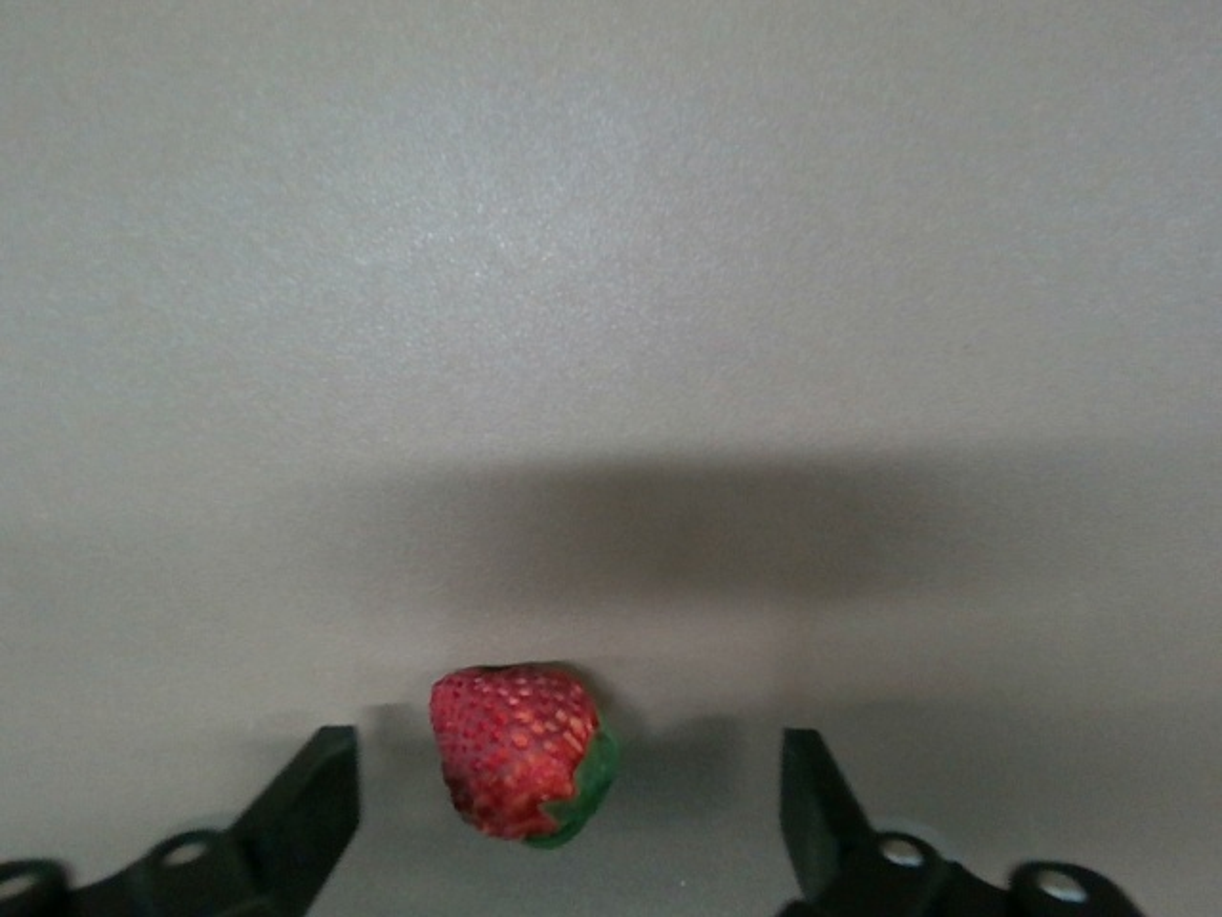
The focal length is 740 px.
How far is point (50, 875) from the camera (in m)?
0.098
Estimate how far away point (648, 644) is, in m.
0.154
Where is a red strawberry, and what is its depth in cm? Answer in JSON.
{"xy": [527, 753], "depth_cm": 13.8}
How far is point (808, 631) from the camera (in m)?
0.153
